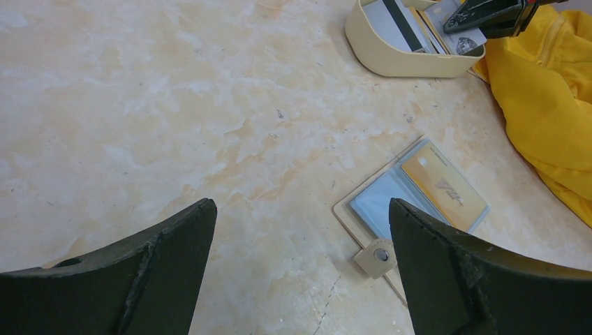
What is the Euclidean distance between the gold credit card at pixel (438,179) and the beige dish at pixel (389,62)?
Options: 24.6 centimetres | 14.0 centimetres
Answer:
14.0 centimetres
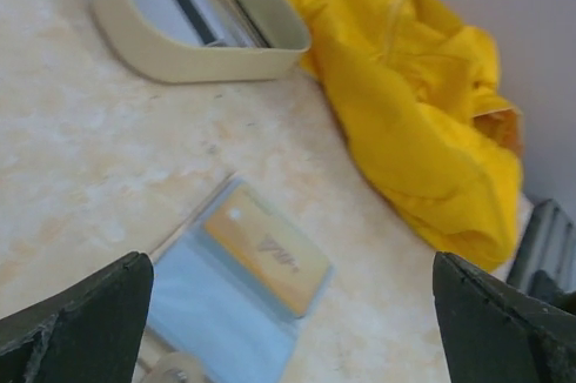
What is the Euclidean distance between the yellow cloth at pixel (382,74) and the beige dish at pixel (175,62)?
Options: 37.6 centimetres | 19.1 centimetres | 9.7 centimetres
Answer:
19.1 centimetres
